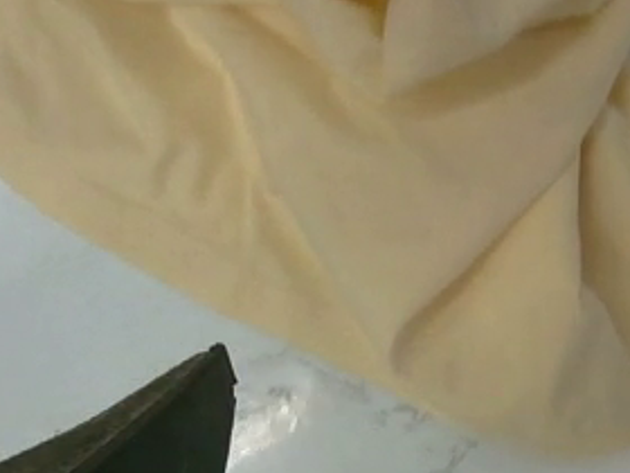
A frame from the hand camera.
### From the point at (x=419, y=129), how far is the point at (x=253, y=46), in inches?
2.6 inches

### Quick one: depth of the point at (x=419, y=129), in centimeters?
28.7 centimeters

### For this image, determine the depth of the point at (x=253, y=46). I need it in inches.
12.2 inches

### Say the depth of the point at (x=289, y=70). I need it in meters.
0.305 meters

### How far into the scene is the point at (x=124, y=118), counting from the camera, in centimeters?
33.5 centimeters

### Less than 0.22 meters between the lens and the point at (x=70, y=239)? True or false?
false

